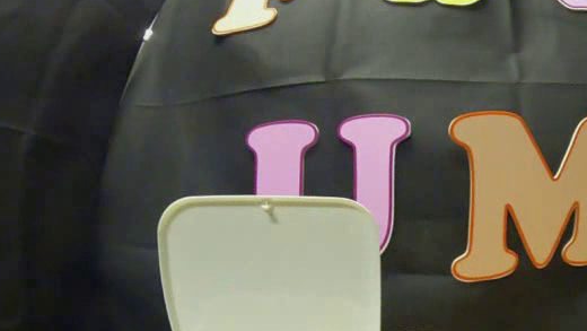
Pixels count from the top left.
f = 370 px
Which is nearer to us in this shot, the spot at pixel 282,319 or the spot at pixel 532,174? the spot at pixel 282,319
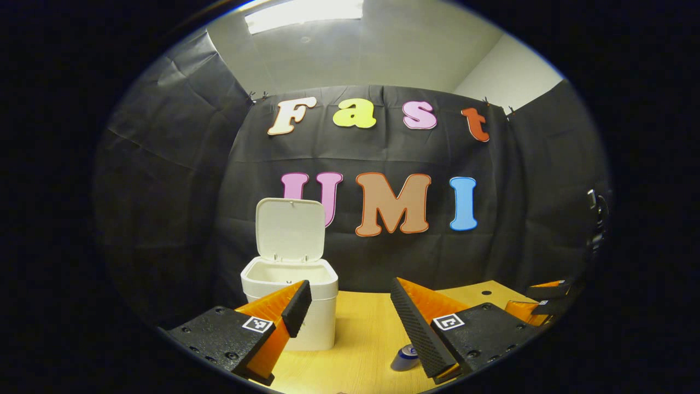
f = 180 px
Which is nearer to us in this shot, the spot at pixel 336,276 or the spot at pixel 467,242? the spot at pixel 336,276
